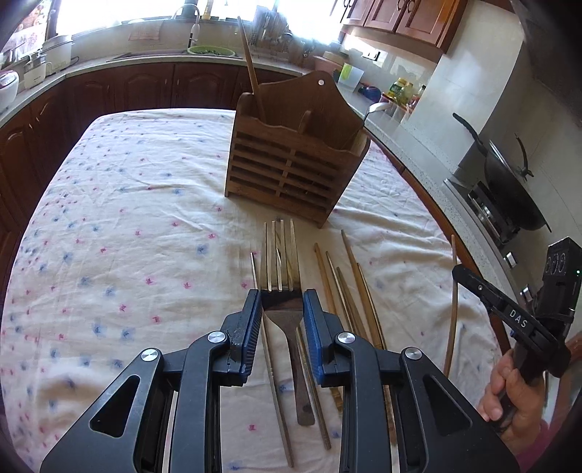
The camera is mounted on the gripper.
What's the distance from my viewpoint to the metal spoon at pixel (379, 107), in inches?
Roughly 8.7 in from the viewpoint.
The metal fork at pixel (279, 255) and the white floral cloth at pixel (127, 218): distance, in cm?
Straight line: 20.2 cm.
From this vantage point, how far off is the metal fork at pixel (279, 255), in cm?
Roughly 14.1 cm.
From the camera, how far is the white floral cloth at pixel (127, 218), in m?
Around 0.222 m.
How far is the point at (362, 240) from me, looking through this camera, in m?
I'd say 0.315 m.
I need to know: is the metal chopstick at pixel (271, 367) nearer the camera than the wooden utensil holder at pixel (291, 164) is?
Yes
